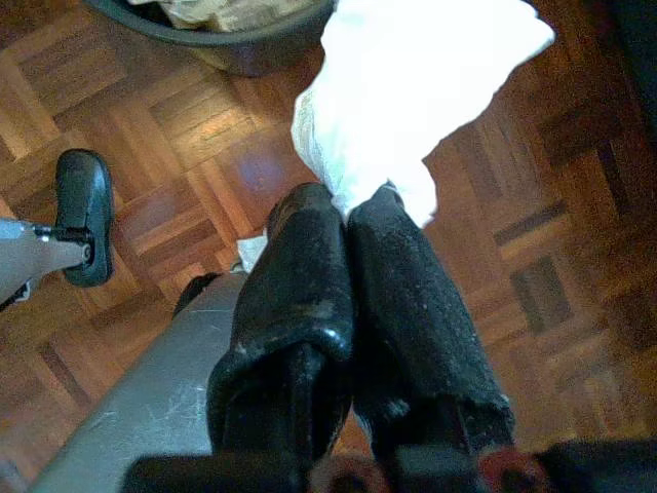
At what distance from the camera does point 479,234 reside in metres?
0.671

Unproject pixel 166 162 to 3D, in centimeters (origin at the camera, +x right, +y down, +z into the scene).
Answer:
(-23.7, -12.0, 62.3)

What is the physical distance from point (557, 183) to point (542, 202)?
0.128ft

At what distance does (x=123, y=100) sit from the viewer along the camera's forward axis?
60.0cm

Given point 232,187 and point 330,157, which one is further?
point 232,187

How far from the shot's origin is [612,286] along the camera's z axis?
710 millimetres

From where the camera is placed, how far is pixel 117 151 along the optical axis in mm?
615

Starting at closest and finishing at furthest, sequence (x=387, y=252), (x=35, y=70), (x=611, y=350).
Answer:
(x=387, y=252), (x=35, y=70), (x=611, y=350)

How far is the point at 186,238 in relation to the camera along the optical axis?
64.9 centimetres

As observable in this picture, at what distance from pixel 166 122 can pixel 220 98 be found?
3.45 inches

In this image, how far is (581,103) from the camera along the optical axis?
0.635m

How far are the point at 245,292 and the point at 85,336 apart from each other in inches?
28.66

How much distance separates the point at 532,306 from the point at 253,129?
555 millimetres

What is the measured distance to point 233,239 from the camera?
2.145ft

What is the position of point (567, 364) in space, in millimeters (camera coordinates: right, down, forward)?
(444, 222, 736)

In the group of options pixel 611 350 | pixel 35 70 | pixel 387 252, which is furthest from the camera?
pixel 611 350

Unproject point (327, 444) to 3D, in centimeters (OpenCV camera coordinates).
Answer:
(0.1, 3.2, 6.4)

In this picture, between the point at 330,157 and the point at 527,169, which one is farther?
the point at 527,169

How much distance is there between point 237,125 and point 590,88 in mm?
551

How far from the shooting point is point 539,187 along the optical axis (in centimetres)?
66.1

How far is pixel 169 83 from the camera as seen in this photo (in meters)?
0.599

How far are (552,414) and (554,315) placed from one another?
19.6 centimetres

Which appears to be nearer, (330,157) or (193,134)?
(330,157)
